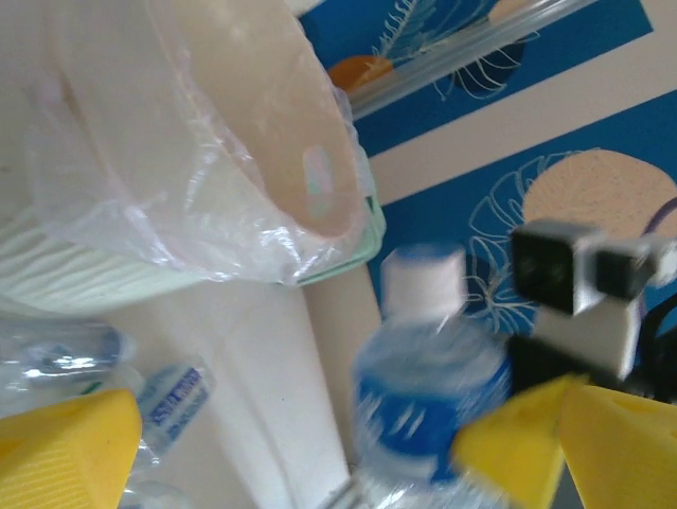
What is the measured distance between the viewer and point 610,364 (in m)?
0.196

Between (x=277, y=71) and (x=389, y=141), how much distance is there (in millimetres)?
496

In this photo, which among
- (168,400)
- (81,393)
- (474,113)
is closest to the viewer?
(81,393)

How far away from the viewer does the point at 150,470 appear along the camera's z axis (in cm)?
43.7

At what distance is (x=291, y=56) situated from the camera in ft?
1.371

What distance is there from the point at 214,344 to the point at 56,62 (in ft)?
1.464

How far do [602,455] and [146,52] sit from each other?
218 mm

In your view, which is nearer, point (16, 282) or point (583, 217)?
point (16, 282)

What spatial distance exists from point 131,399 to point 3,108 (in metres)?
0.239

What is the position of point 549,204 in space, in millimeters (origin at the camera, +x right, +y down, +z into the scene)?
(380, -91, 746)

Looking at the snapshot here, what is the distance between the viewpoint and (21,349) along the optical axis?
12.59 inches

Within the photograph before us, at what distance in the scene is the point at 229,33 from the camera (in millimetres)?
399

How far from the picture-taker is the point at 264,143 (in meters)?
0.449

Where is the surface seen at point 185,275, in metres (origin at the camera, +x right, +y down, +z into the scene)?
(-0.112, 0.015, 0.306)

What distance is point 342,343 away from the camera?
2.892 ft

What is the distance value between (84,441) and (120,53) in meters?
0.177

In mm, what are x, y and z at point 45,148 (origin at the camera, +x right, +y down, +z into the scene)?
(-155, -56, 219)

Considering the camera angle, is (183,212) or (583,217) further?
(583,217)

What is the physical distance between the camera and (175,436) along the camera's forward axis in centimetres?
41.2

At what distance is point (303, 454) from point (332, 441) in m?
0.102

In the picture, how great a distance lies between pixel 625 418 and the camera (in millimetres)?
73

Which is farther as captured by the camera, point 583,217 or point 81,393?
point 583,217

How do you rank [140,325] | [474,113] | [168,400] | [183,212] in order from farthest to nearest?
[474,113]
[140,325]
[168,400]
[183,212]
